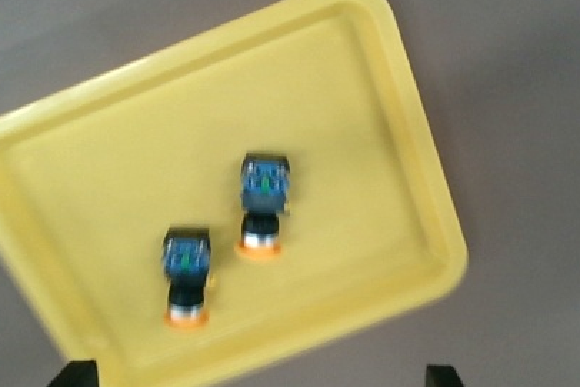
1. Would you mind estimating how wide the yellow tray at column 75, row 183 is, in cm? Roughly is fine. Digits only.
33
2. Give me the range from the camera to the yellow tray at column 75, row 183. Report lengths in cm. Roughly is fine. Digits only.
43
